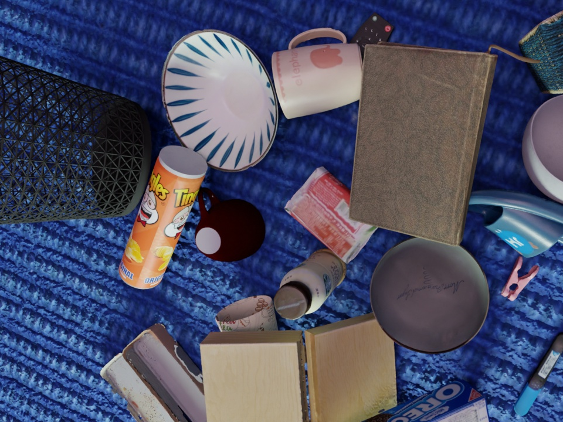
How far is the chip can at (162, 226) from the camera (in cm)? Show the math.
Opposite edges: (188, 148), (132, 286)
Real span parallel to the image plane ≈ 20.4 cm
Span in pixels = √((188 − 132)² + (286 − 148)²) = 149 px
Focal length ≈ 540 px
Distance from the camera = focal length × real span ÷ span in pixels = 540 × 20.4 ÷ 149 = 73.9 cm
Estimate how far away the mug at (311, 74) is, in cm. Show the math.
Opposite edges: (316, 28), (316, 113)
Real span parallel to the image plane ≈ 10.4 cm
Span in pixels = 113 − 28 = 85 px
Distance from the camera = focal length × real span ÷ span in pixels = 540 × 10.4 ÷ 85 = 66.1 cm
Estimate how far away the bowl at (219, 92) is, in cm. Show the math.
Opposite edges: (221, 31), (221, 170)
Real span parallel to the image plane ≈ 18.1 cm
Span in pixels = 170 − 31 = 139 px
Distance from the camera = focal length × real span ÷ span in pixels = 540 × 18.1 ÷ 139 = 70.3 cm
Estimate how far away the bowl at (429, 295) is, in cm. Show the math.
Opposite edges: (370, 295), (489, 295)
Real span parallel to the image plane ≈ 15.3 cm
Span in pixels = 489 − 370 = 119 px
Distance from the camera = focal length × real span ÷ span in pixels = 540 × 15.3 ÷ 119 = 69.4 cm
